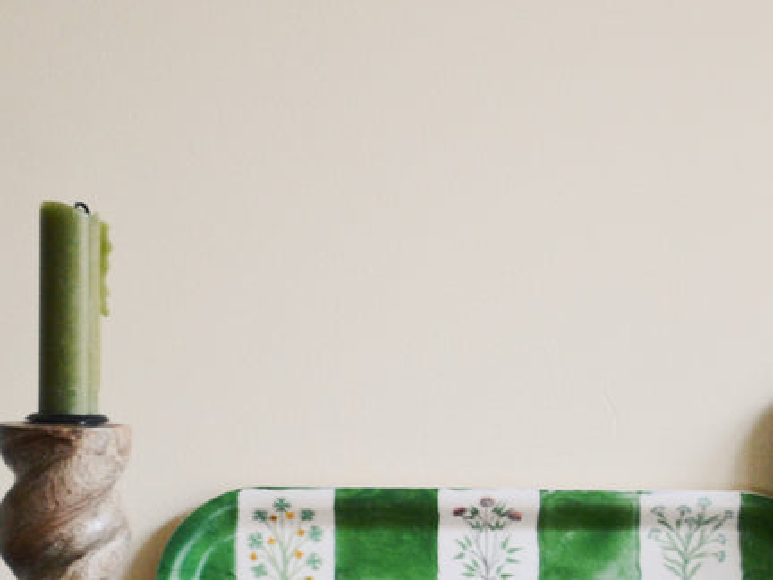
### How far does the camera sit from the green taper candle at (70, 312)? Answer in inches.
Around 36.3 inches

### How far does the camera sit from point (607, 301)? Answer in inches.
Around 40.0 inches

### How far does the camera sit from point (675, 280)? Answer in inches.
Around 40.0 inches

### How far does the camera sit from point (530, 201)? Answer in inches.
Around 40.0 inches

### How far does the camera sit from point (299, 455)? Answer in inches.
Around 39.9 inches

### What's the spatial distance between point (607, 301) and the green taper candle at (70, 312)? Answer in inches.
Around 8.7 inches

